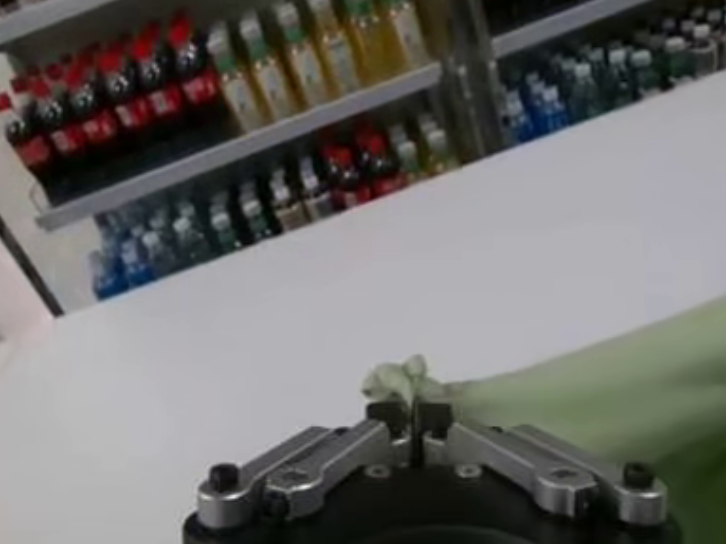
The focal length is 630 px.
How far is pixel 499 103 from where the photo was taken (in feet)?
3.958

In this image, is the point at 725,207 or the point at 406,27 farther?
the point at 406,27

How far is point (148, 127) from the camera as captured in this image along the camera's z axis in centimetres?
125.5

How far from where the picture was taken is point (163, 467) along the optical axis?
0.416m

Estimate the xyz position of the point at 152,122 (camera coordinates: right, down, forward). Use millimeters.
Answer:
(-421, -300, 1249)

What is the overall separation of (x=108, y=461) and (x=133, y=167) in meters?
0.956

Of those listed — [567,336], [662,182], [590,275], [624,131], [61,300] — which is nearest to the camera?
[567,336]

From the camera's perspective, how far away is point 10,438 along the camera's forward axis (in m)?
0.501

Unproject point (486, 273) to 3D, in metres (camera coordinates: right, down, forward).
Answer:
(0.093, 0.001, 0.472)

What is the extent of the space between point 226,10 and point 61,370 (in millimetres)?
1116

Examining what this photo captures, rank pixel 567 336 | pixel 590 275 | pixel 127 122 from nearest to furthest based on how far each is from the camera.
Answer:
pixel 567 336 → pixel 590 275 → pixel 127 122

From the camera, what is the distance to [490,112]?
1.203m

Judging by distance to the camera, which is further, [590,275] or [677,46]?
[677,46]

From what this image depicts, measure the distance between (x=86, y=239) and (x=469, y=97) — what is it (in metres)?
1.103

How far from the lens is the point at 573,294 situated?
0.421m

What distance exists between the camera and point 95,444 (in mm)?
460

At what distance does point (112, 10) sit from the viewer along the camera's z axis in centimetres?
139.5

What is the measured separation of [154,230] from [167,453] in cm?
101.9

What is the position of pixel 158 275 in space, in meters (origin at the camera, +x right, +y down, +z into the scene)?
(-0.452, 0.008, 1.387)

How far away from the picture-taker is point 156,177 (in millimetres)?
1270

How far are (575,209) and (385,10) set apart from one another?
2.864 feet

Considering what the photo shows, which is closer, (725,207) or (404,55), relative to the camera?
(725,207)

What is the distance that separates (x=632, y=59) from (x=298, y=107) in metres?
0.732
